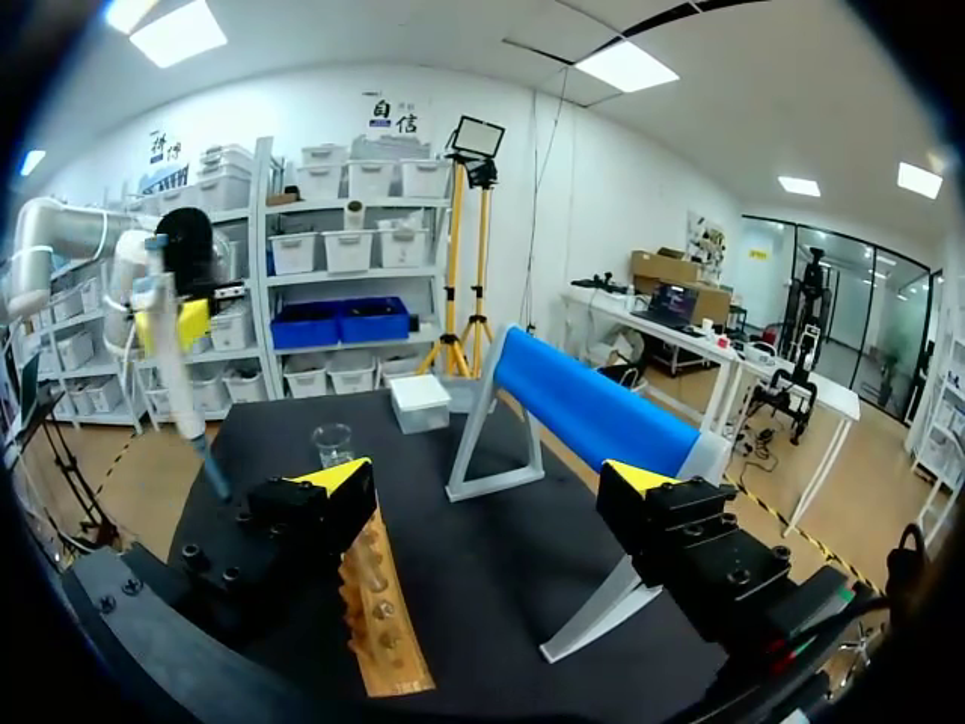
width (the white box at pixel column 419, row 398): 4.2 inches
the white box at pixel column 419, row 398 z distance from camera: 24.2 inches
